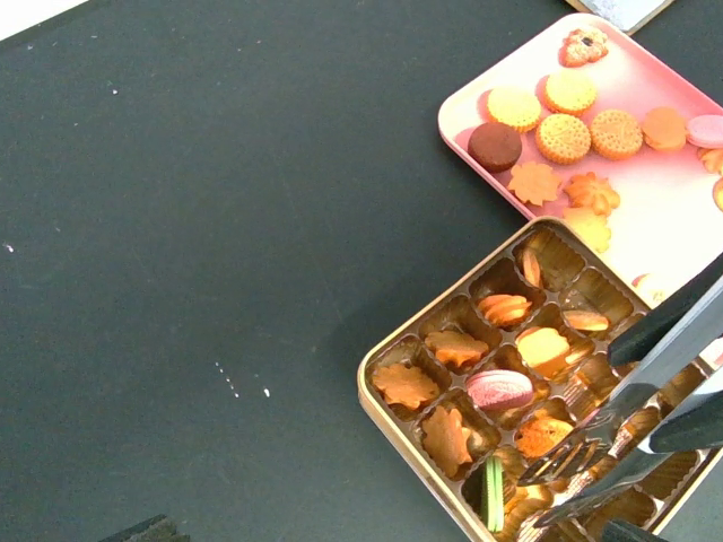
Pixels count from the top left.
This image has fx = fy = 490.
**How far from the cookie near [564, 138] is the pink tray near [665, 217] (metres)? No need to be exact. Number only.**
0.11

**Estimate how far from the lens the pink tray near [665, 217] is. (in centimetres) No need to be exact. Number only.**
41

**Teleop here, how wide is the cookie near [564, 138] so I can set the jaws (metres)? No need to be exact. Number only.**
0.05

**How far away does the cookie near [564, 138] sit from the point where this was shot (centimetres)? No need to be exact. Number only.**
42

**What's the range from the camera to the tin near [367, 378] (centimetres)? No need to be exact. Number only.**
30

